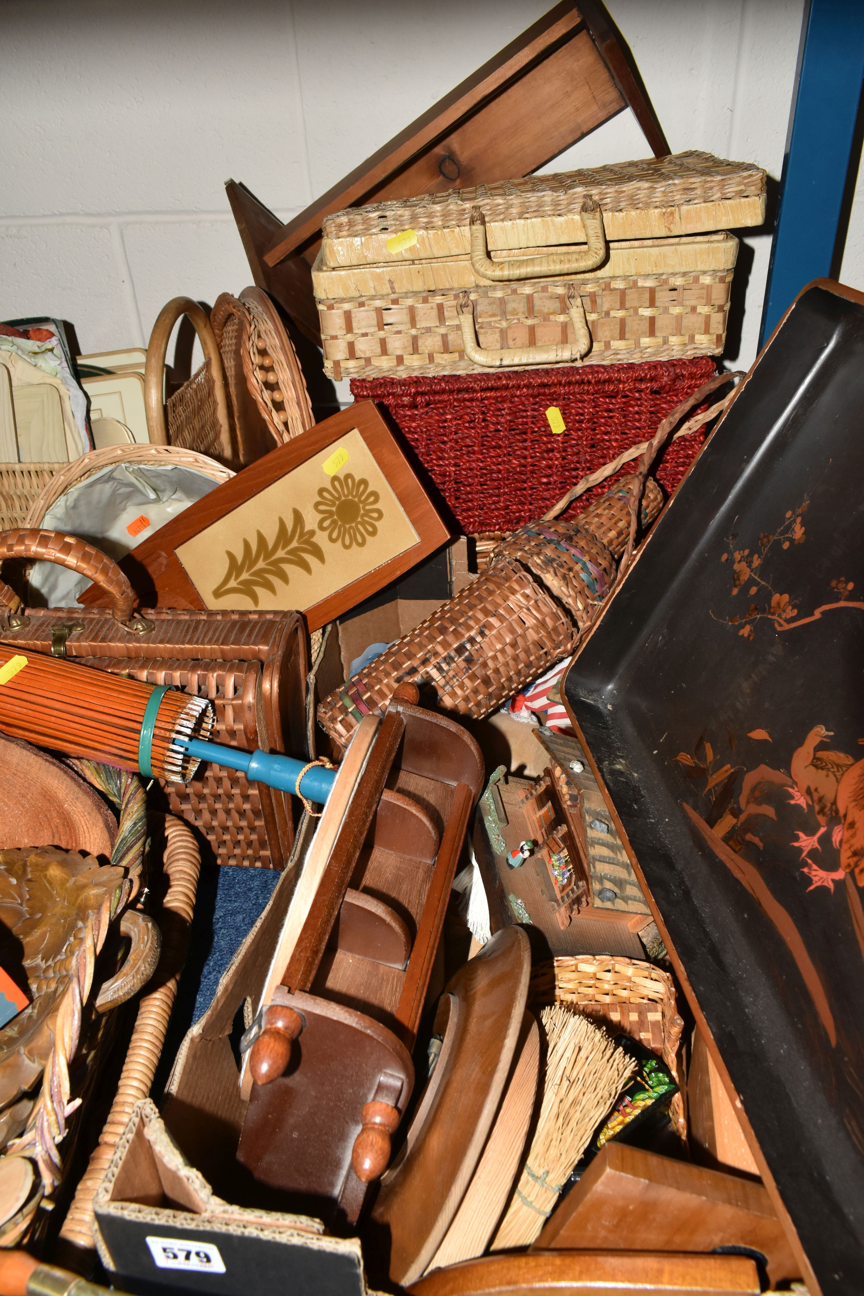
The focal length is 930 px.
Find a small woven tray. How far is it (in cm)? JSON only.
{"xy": [621, 1006], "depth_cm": 64.1}
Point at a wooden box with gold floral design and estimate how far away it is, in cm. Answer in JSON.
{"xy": [296, 528], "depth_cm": 83.7}
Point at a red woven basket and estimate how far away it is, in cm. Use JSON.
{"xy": [520, 437], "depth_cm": 91.4}
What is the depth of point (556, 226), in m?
0.808
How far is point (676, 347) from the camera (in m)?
0.872
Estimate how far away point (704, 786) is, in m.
0.662
